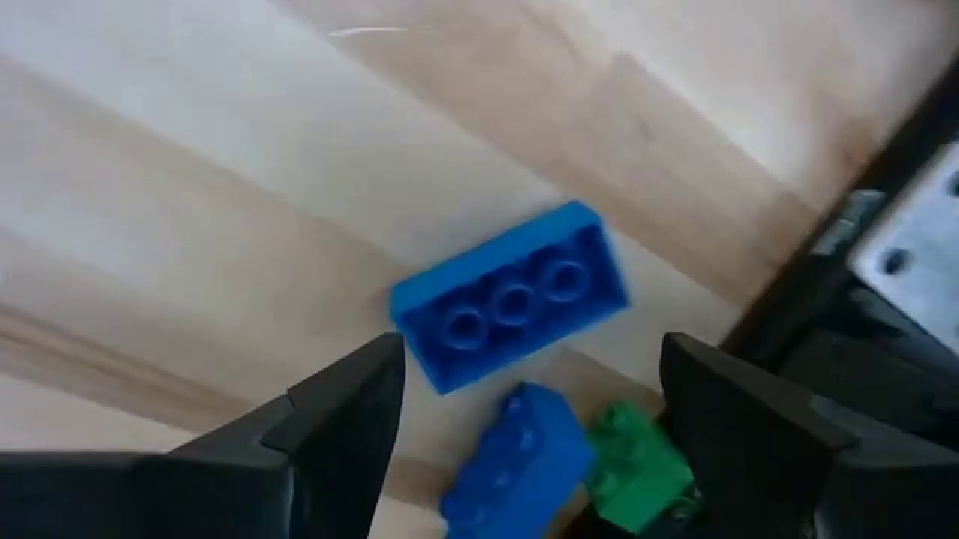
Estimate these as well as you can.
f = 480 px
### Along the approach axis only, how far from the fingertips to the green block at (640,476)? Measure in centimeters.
Approximately 3.1 centimeters.

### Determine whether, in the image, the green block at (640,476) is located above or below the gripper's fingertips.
Below.

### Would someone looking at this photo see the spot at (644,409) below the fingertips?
Yes.

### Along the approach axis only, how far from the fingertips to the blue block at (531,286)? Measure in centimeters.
Approximately 3.8 centimeters.

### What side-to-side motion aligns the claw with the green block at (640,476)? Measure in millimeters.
41 millimeters to the right.

